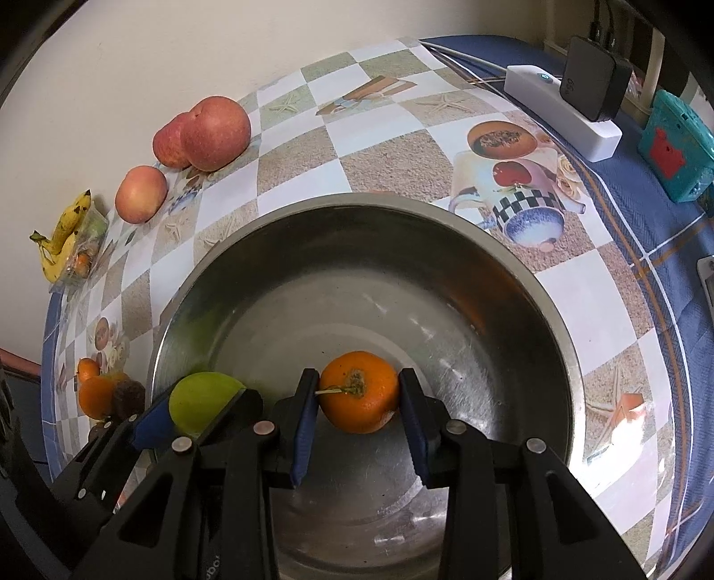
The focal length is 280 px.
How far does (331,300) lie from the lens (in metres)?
0.154

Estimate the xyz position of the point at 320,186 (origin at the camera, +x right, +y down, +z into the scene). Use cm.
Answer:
(-2.4, -8.2, 17.3)

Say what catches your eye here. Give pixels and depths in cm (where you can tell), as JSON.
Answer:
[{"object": "big steel bowl", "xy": [554, 312], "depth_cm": 8.9}, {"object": "white power strip", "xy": [562, 112]}, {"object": "teal box", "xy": [674, 143]}]

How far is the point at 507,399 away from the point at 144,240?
1.185 ft

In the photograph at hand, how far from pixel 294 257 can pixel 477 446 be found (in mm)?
134

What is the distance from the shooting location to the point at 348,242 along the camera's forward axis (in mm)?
146

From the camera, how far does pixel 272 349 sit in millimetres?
157

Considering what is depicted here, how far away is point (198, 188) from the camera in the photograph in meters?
0.235

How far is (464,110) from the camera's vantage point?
0.527ft

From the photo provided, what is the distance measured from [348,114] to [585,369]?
0.857ft

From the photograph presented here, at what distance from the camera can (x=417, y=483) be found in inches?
4.51

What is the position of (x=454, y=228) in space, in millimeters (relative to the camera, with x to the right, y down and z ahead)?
(44, -35, 113)

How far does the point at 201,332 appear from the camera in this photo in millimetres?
160

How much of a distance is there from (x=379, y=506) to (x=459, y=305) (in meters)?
0.113

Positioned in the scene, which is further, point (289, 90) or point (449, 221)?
point (289, 90)

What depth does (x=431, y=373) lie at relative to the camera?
130mm

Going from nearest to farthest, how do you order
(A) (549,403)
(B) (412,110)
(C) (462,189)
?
(A) (549,403) < (C) (462,189) < (B) (412,110)

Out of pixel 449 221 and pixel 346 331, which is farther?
pixel 346 331
